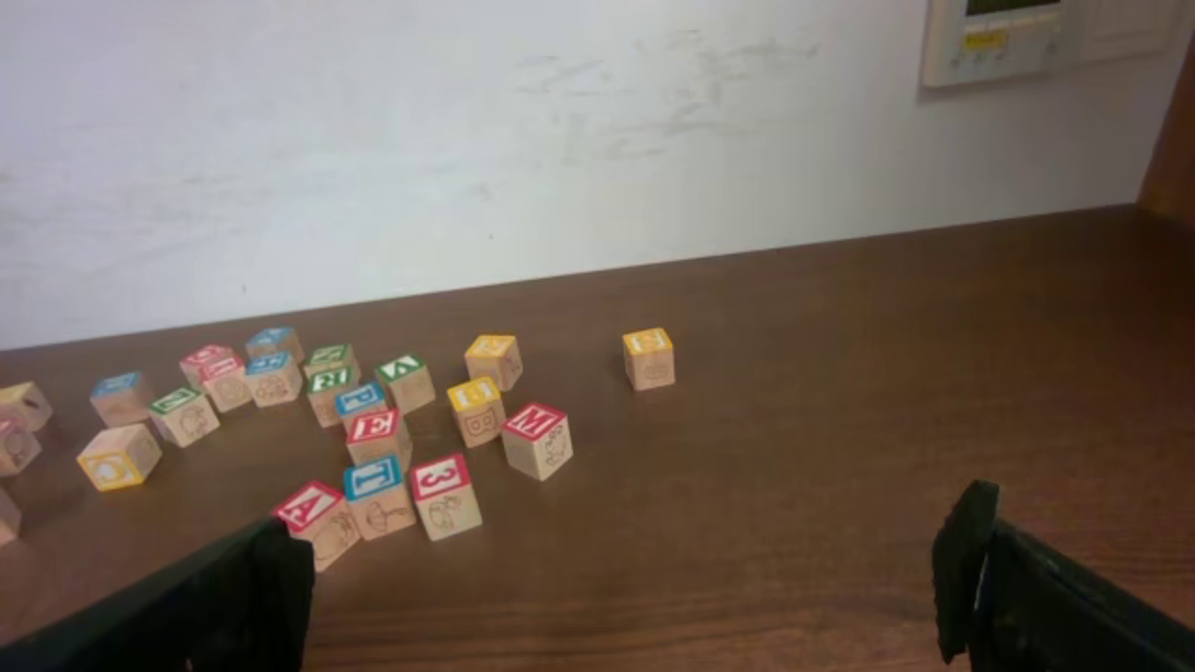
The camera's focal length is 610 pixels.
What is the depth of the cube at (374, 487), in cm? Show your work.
True size ≈ 4.1 cm
Edge pixels: (366, 463), (389, 532)
Size in pixels = √((389 - 366)² + (532 - 463)²) = 73 px
Depth = focal length × true size / size in pixels = 610 × 4.1 / 73 = 34.3 cm
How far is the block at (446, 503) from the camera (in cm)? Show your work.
True size ≈ 4.1 cm
Edge pixels: (433, 461), (455, 532)
Size in pixels = √((455 - 433)² + (532 - 461)²) = 74 px
Depth = focal length × true size / size in pixels = 610 × 4.1 / 74 = 33.8 cm
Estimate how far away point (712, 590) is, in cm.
28.4
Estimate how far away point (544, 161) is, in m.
0.573
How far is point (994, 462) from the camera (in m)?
0.332
